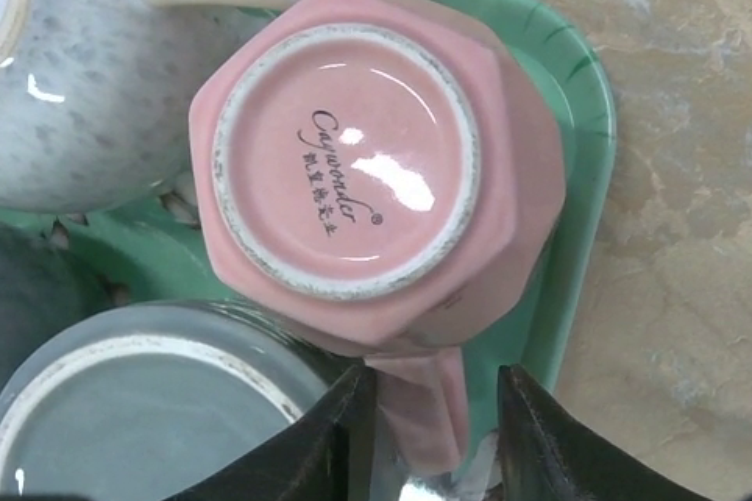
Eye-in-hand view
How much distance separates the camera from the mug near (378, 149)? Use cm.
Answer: It's about 11.9 centimetres away.
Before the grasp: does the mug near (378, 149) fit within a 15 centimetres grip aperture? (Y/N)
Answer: Y
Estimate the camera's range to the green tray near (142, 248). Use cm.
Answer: 23.8 centimetres from the camera.
